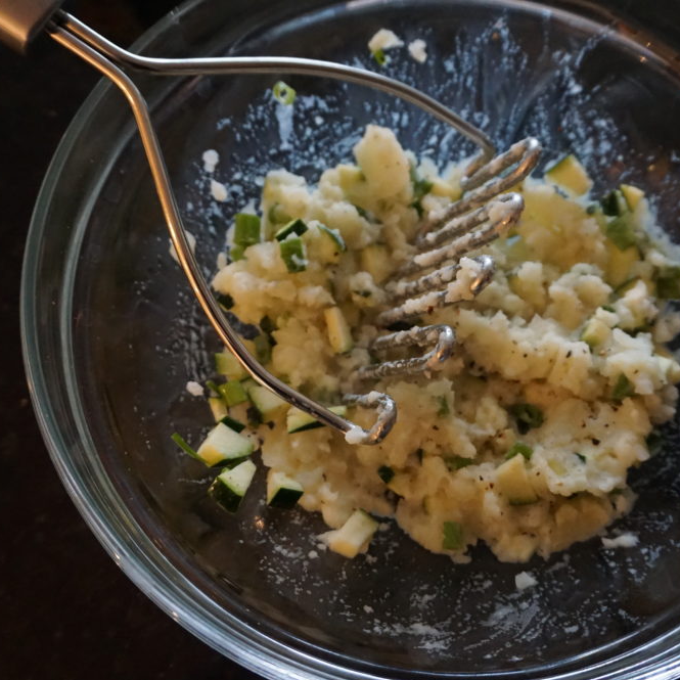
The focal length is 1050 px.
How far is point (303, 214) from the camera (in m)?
0.331
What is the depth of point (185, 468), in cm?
32.9
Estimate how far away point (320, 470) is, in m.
0.326
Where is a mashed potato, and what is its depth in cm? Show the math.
Position in the image: (506, 373)
Opposite edges: (221, 268), (656, 423)
Span in pixels = √((656 − 221)² + (423 − 268)²) = 462 px
Real span ≈ 14.5 cm
Depth = focal length × real span / span in pixels = 1050 × 14.5 / 462 = 33.0 cm
